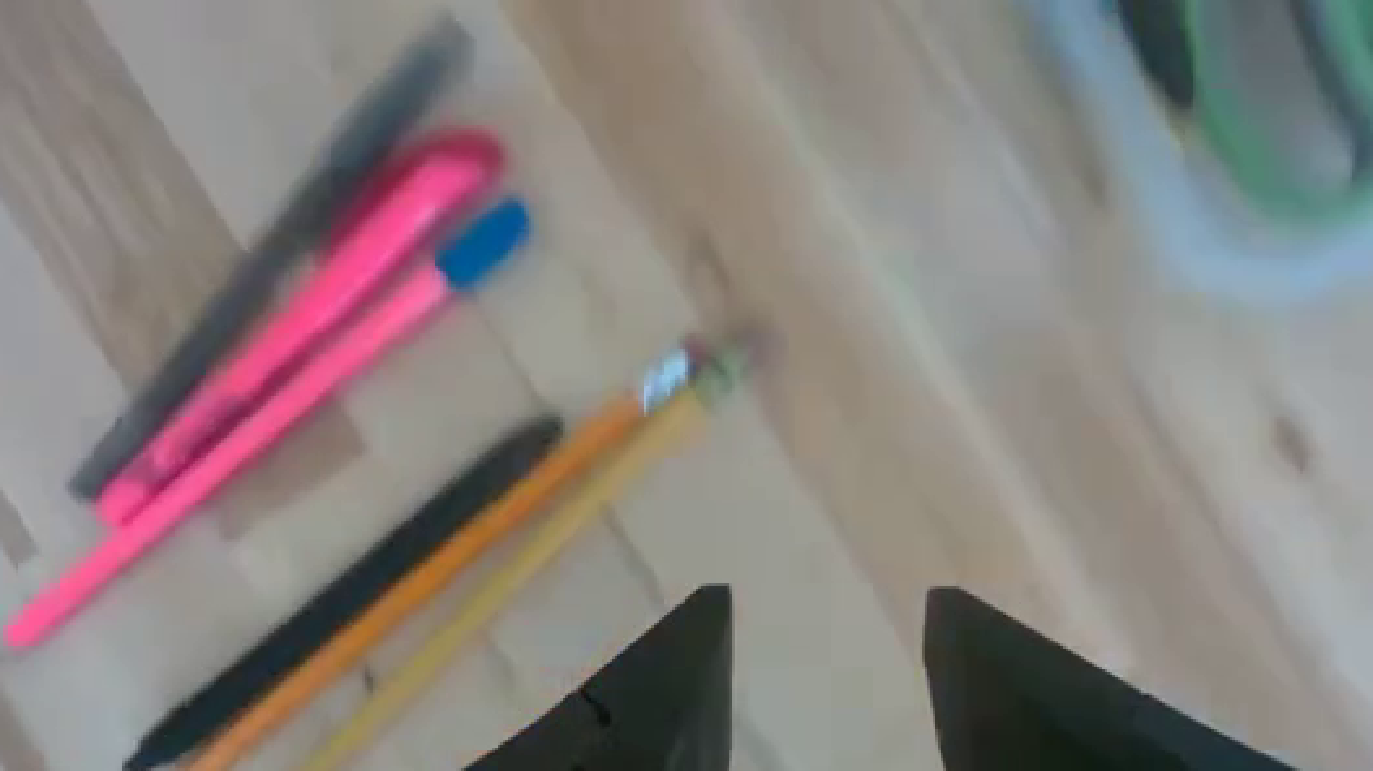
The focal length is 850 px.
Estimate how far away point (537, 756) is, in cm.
6.3
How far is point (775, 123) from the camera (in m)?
0.201
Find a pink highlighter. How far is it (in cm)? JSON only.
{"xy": [438, 178], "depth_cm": 19.6}
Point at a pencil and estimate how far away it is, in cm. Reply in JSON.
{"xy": [610, 425], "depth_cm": 20.5}
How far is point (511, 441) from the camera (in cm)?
20.7
